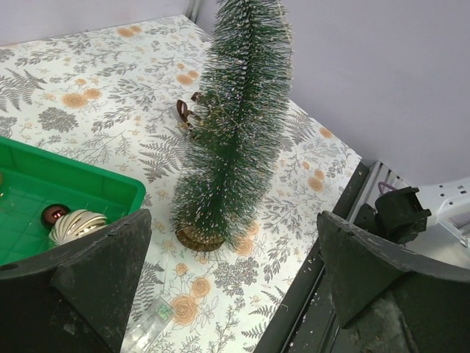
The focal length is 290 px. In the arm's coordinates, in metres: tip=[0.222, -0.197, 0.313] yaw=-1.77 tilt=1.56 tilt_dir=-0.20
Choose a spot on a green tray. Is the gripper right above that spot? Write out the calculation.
Green tray: pixel (40, 178)
Where the gripper would land: (148, 332)
Gap right in the picture ≈ -0.198 m
Gap up in the picture ≈ 0.186 m
Picture right, in the arm's axes = (cos(yaw), sin(yaw)) = (cos(-1.77), sin(-1.77)) = (-0.198, -0.980)
Picture up, in the arm's axes = (-sin(yaw), cos(yaw)) = (0.980, -0.198)
Move = gap right · picture right + gap up · picture up = -0.198 · (-0.198, -0.980) + 0.186 · (0.980, -0.198) = (0.221, 0.157) m
New position = tip + move = (0.222, -0.197) + (0.221, 0.157) = (0.443, -0.040) m
Distance to move = √(0.221² + 0.157²) = 0.271 m
Lined up (within 0.02 m)? 0.271 ≥ 0.02, so no
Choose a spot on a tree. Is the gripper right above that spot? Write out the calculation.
Tree: pixel (224, 183)
Where the gripper would land: (148, 332)
Gap right in the picture ≈ 0.040 m
Gap up in the picture ≈ 0.136 m
Picture right, in the arm's axes = (cos(yaw), sin(yaw)) = (cos(-1.77), sin(-1.77)) = (-0.198, -0.980)
Picture up, in the arm's axes = (-sin(yaw), cos(yaw)) = (0.980, -0.198)
Move = gap right · picture right + gap up · picture up = 0.040 · (-0.198, -0.980) + 0.136 · (0.980, -0.198) = (0.125, -0.066) m
New position = tip + move = (0.222, -0.197) + (0.125, -0.066) = (0.347, -0.263) m
Distance to move = √(0.125² + (-0.066)²) = 0.141 m
Lined up (within 0.02 m)? 0.141 ≥ 0.02, so no
